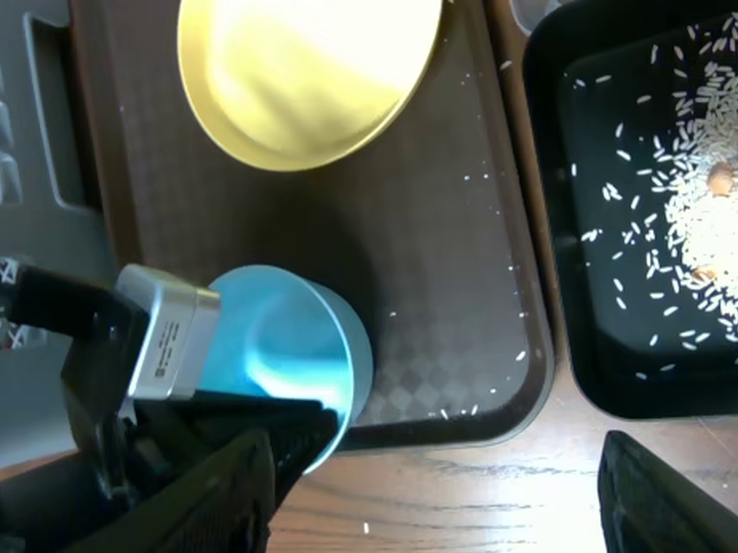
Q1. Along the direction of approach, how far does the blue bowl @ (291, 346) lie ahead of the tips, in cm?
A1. 20.4cm more.

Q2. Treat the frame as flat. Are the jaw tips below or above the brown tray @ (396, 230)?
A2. In the frame, the jaw tips are below the brown tray @ (396, 230).

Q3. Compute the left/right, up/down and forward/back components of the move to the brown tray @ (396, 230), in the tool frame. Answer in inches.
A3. Move the gripper 0.8in to the left, 1.0in down and 8.5in forward.

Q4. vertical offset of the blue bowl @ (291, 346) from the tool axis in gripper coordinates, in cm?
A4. The TCP, moving up or down in the tool frame to center on the blue bowl @ (291, 346), needs to go 9.6cm down.

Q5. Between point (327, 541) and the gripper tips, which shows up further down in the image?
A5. Point (327, 541) is further down in the image.

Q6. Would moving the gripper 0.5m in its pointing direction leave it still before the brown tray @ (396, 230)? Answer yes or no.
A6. no

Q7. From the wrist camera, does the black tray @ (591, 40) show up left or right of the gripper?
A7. Should be right.

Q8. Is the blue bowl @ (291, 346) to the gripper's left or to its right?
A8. Left.

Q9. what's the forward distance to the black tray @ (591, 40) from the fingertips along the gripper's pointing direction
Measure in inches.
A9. 8.1in forward.

